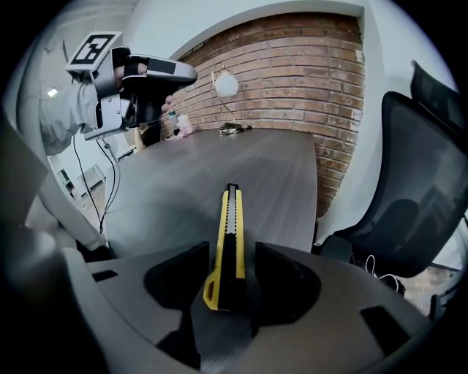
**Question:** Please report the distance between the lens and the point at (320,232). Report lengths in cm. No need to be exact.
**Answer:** 65 centimeters

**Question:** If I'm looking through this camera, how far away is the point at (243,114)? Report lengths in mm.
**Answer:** 634 millimeters

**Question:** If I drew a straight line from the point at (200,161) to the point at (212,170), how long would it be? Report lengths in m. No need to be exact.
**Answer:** 0.08 meters

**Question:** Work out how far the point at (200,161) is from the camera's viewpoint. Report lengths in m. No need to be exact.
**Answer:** 0.31 meters

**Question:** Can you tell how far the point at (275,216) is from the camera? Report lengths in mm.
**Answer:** 133 millimeters

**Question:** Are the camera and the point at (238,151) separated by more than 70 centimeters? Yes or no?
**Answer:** no

